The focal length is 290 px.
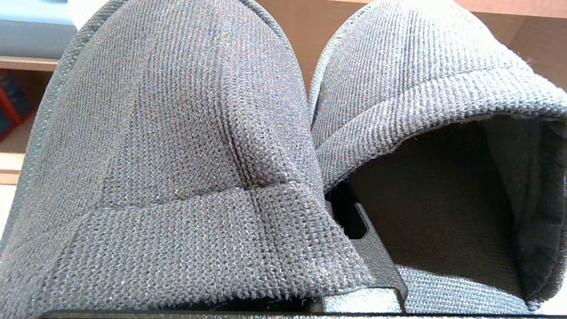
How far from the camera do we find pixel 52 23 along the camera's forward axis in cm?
61.0

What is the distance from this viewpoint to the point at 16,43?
0.632m

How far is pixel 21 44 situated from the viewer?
0.634m

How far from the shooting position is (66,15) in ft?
2.011

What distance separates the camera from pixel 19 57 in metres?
0.645

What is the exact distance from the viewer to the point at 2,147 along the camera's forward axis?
35.70 inches
